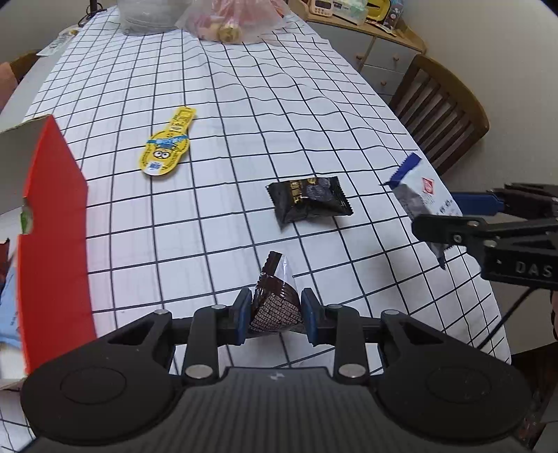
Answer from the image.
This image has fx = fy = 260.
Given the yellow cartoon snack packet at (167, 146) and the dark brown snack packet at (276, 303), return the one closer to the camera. the dark brown snack packet
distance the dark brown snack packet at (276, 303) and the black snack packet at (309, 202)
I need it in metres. 0.134 m
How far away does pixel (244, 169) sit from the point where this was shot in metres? 0.286 m
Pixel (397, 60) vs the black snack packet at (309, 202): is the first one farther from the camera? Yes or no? yes
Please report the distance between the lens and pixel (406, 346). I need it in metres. 0.066 m
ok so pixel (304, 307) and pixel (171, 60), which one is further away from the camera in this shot pixel (171, 60)
